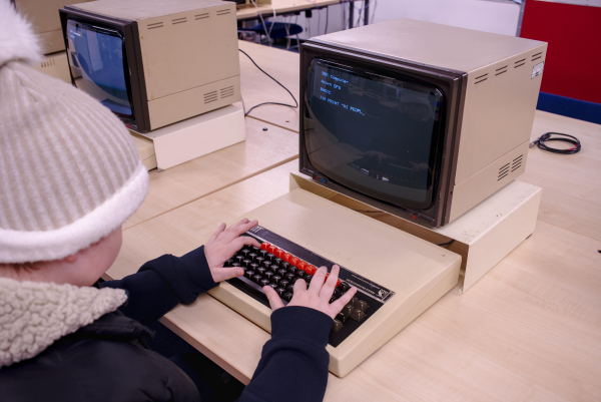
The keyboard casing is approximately 0.39 meters in width.
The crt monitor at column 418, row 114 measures 0.37 meters across.
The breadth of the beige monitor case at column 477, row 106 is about 0.36 meters.
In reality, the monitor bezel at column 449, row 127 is 0.37 meters wide.
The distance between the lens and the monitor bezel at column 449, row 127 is 1.24 meters.
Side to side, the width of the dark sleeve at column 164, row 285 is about 0.09 meters.
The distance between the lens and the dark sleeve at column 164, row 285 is 1.28 meters.
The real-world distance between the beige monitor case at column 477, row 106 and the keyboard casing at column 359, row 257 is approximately 0.33 meters.
